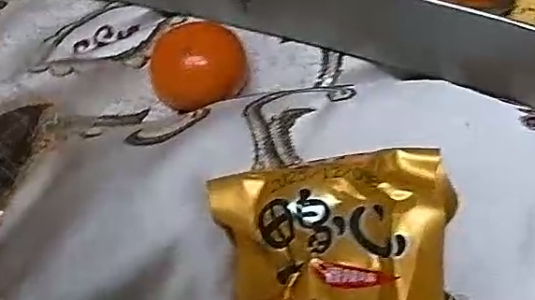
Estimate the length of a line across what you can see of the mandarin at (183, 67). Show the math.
Physical size ~ 3.4 cm
Edge pixels: (150, 78), (245, 49)
Size in pixels = sqrt((245 - 150)**2 + (78 - 49)**2) = 99 px
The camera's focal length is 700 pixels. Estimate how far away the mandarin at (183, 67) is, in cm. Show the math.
Depth = focal length * physical size / size in pixels = 700 * 3.4 / 99 = 24.0 cm
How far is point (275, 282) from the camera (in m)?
0.166
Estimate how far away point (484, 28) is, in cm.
21.9
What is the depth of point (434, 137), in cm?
19.9
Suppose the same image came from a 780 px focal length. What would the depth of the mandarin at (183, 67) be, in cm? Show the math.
Depth = focal length * physical size / size in pixels = 780 * 3.4 / 99 = 26.8 cm
